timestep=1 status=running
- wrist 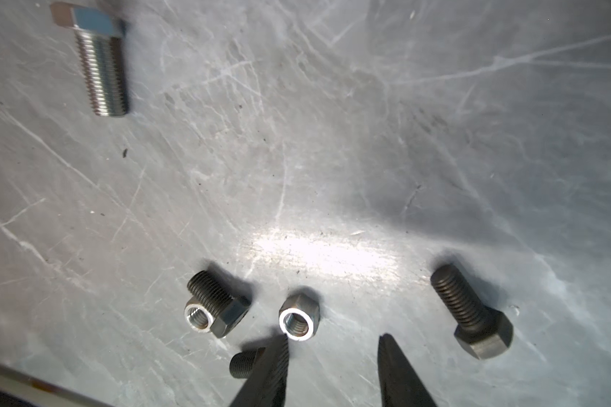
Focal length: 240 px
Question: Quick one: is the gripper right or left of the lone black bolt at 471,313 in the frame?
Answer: Left

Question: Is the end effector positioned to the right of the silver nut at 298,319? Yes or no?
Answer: Yes

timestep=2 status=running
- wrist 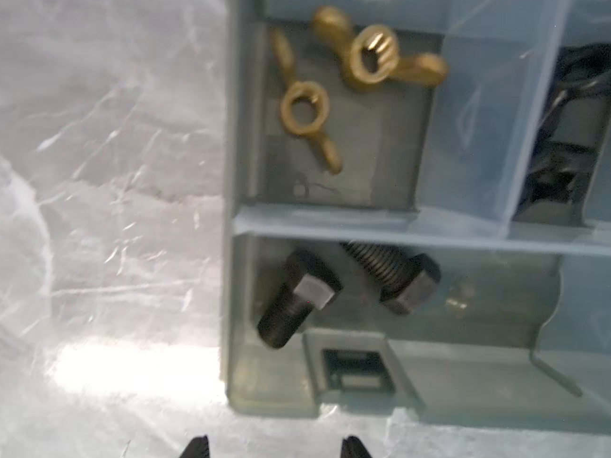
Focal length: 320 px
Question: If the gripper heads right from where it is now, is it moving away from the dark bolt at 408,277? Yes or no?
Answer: No

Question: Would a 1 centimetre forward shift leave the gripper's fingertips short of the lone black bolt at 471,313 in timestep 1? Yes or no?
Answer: Yes

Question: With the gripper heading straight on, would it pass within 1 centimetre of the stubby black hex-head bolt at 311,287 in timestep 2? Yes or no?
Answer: No

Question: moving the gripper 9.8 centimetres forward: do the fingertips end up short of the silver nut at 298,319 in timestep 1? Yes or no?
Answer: No

